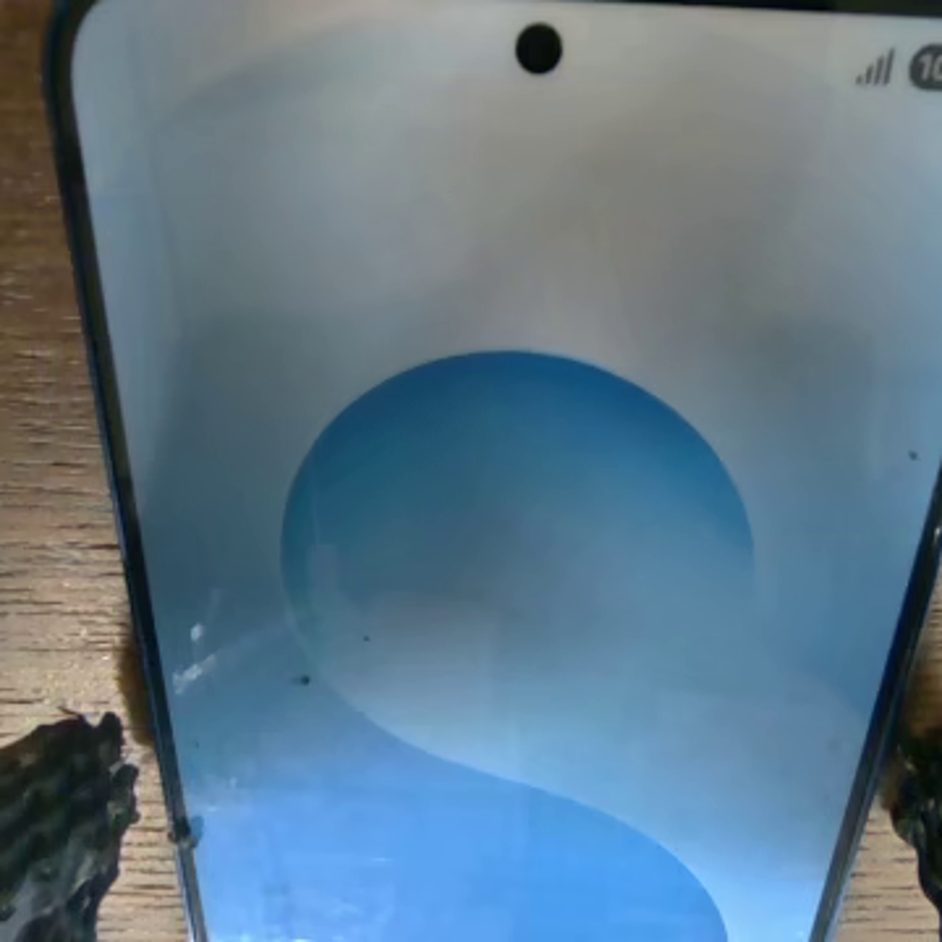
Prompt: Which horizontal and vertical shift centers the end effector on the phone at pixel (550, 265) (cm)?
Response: Needs 0.2 cm right and 5.6 cm up to point at the phone.

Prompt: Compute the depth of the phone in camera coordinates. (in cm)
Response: It's about 7.2 cm away.

